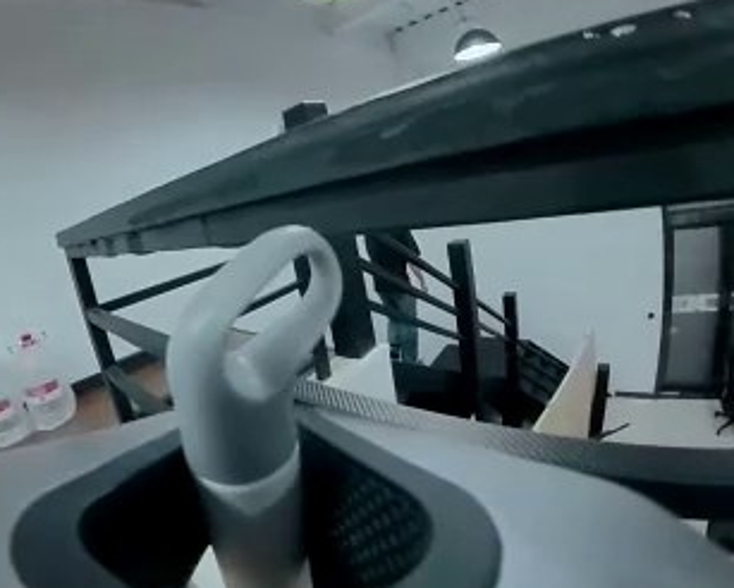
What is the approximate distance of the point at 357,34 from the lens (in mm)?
3918

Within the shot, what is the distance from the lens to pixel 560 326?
526.8 centimetres

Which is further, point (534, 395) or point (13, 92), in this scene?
point (534, 395)

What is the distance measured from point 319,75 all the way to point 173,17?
1.720 meters

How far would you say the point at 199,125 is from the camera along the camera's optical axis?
228.9cm

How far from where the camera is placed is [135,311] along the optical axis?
205.3cm

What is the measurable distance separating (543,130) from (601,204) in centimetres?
4.1

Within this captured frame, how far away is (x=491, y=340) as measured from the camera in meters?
4.787

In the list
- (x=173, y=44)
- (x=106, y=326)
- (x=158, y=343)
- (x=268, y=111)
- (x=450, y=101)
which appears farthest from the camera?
(x=268, y=111)

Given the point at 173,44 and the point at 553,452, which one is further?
the point at 173,44

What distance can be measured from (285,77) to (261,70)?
31.0cm

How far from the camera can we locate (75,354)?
173.4cm

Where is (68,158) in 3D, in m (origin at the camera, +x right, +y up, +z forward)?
(-1.750, 0.772, 1.557)

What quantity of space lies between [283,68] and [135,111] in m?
1.623

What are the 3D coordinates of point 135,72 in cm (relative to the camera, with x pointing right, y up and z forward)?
(-151.9, 149.8, 180.7)

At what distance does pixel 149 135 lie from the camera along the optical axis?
197.3cm

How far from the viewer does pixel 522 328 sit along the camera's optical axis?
557.5 centimetres

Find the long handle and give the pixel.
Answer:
(237,390)
